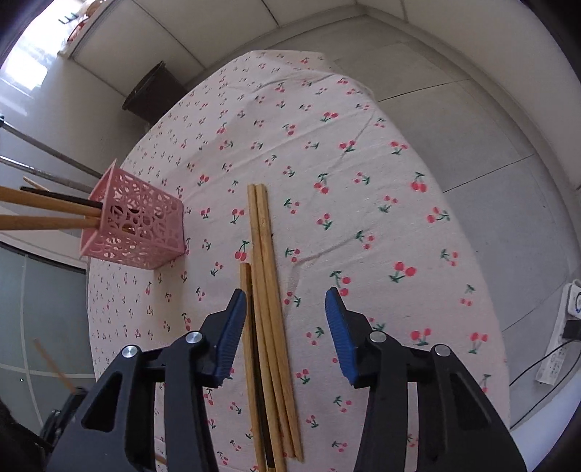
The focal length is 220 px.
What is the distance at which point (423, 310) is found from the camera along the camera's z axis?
0.385 ft

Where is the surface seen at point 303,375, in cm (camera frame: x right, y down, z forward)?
(1.2, 9.6, 13.8)

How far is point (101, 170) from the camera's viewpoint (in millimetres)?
598

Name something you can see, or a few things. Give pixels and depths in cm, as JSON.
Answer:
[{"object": "loose chopsticks", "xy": [271, 289], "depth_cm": 16.2}]

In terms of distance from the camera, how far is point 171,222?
217 mm

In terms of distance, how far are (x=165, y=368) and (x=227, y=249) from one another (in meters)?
0.139

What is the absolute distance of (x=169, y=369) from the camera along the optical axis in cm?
5.7

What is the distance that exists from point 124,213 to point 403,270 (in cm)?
22.5

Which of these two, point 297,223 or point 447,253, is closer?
point 447,253

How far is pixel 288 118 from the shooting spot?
210 mm

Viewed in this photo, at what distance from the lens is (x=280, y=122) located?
212 mm

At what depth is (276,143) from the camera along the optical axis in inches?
8.06

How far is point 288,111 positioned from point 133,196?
0.181 m

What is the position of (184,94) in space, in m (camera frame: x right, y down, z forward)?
(-0.434, -0.618, 0.728)

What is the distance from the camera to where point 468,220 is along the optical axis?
31.9 centimetres

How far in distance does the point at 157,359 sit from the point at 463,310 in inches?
6.53

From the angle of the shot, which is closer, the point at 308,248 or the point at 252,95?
the point at 308,248

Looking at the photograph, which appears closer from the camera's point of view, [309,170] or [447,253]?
[447,253]
